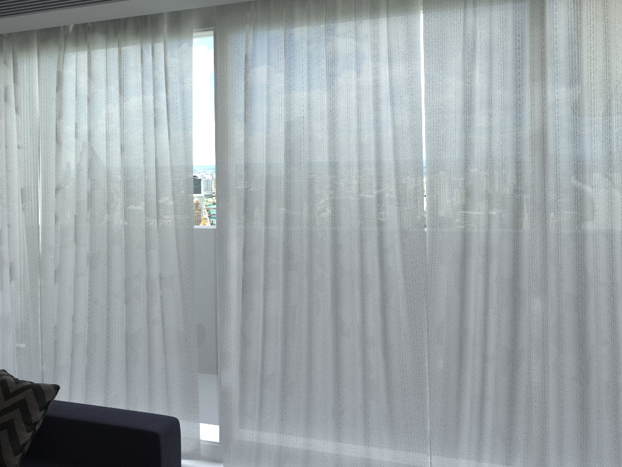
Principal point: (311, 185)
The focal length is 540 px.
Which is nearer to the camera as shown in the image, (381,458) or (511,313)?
(511,313)

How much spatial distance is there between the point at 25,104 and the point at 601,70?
329 cm

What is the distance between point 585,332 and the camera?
2.35 m

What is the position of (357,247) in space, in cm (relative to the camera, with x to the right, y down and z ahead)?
(23, 31, 271)

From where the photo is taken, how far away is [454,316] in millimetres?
2555

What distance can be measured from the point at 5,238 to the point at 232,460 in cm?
202

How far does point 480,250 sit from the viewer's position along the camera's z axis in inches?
100

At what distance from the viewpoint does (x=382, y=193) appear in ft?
8.62

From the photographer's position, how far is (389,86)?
2619mm

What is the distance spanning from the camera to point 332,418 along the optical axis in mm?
2735

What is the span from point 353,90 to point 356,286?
39.3 inches

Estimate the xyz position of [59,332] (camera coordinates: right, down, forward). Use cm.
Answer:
(-155, 90, 331)

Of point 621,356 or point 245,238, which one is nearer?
point 621,356

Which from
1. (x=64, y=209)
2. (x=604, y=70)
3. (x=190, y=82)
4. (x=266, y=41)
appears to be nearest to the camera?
(x=604, y=70)

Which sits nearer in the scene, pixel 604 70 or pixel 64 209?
pixel 604 70

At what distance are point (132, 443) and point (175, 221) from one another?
1.16 metres

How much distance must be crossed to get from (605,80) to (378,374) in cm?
173

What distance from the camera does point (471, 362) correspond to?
2557mm

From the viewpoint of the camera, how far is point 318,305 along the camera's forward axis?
2781 millimetres

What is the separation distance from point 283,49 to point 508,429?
2157 mm

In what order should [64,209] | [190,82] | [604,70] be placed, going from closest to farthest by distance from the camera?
[604,70], [190,82], [64,209]

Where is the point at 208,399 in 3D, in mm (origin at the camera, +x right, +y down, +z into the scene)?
(-599, 1253, 3143)

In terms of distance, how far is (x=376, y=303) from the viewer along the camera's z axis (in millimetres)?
2700
